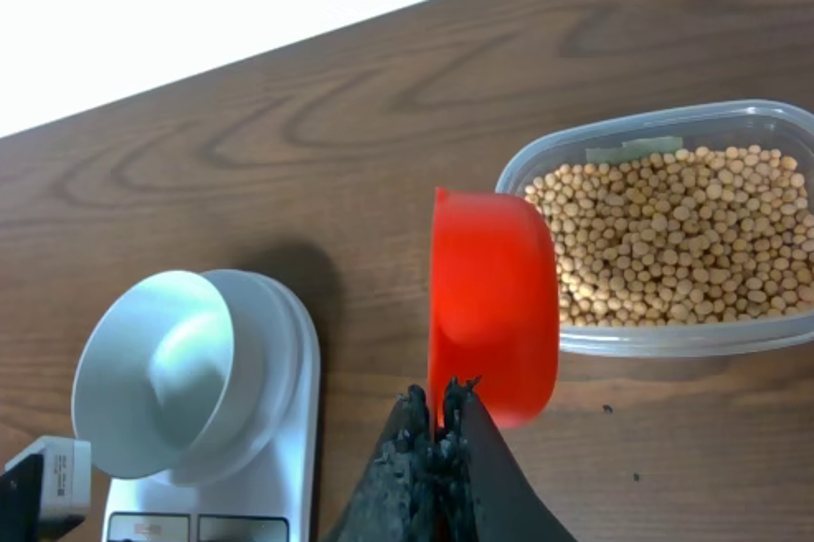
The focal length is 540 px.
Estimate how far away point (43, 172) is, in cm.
58.1
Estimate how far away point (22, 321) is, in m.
0.50
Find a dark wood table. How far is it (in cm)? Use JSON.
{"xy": [149, 169], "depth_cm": 51.6}
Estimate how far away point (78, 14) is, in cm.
46.6
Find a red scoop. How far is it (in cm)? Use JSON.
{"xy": [492, 306], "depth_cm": 11.1}
